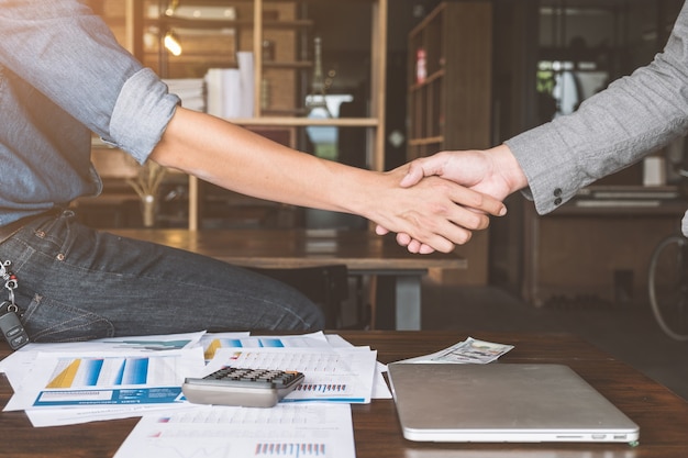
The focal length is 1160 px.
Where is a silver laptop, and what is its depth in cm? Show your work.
Pixel: (502, 404)
Edges: (392, 393), (639, 428)
Size in pixels = √((639 − 392)² + (428 − 393)²) = 249 px
True size ≈ 34.1 cm
Depth = focal length × true size / size in pixels = 1160 × 34.1 / 249 = 158.9 cm
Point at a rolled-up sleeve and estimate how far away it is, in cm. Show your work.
Pixel: (141, 114)
Edges: (130, 153), (153, 73)
Size in pixels = √((153 − 130)² + (153 − 73)²) = 83 px
True size ≈ 13.6 cm
Depth = focal length × true size / size in pixels = 1160 × 13.6 / 83 = 190.1 cm
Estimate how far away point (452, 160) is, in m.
2.246
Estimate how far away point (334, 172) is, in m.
2.021
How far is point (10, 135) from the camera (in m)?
1.991
